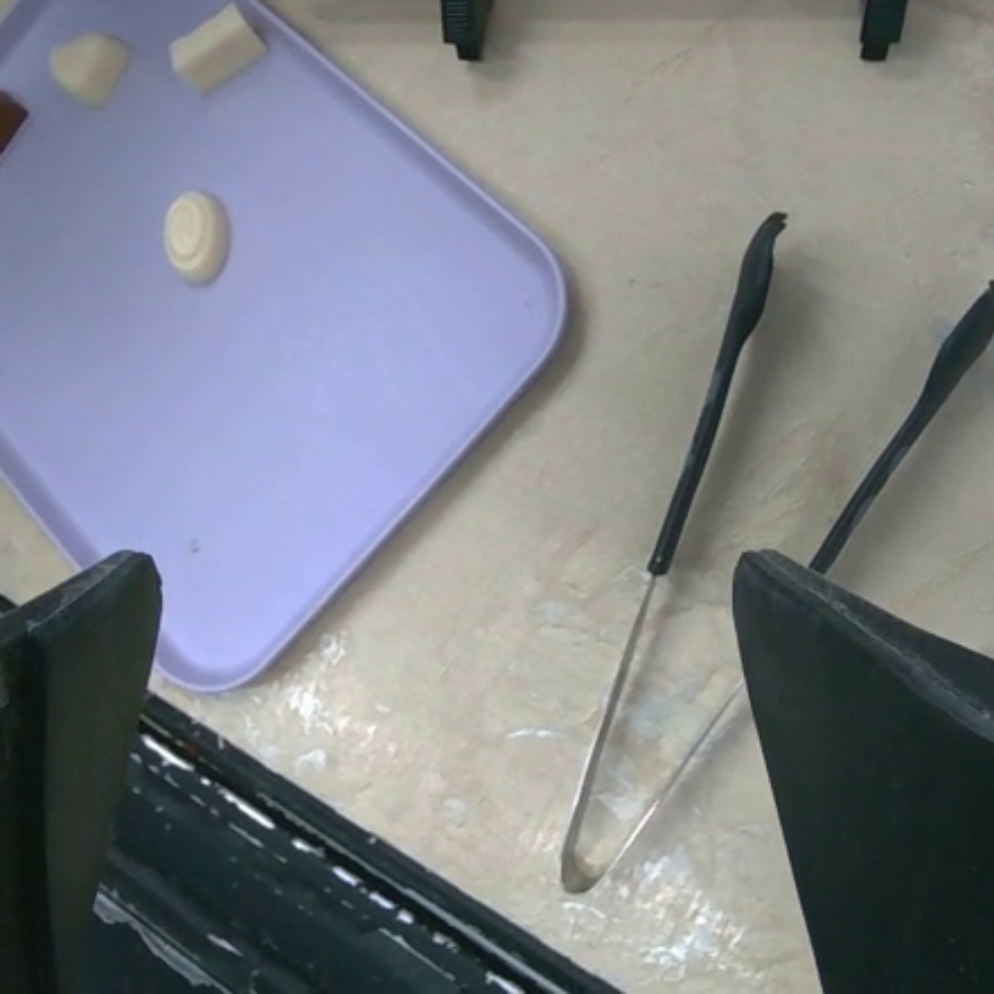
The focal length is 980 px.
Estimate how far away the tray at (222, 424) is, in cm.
41.2
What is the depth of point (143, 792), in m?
0.387
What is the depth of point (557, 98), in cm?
37.7
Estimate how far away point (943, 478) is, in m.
0.321
